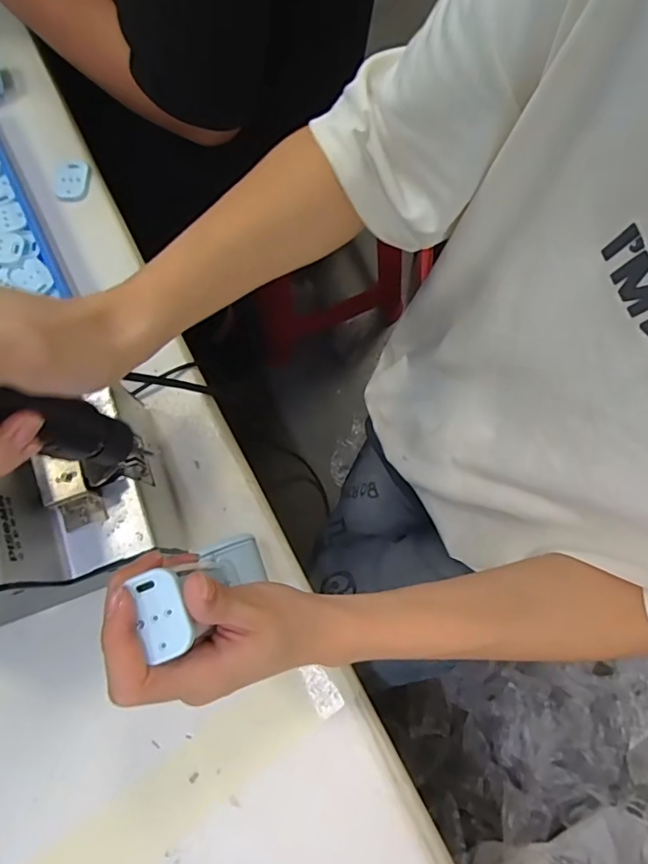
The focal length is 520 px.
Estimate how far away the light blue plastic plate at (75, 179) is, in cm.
46.5
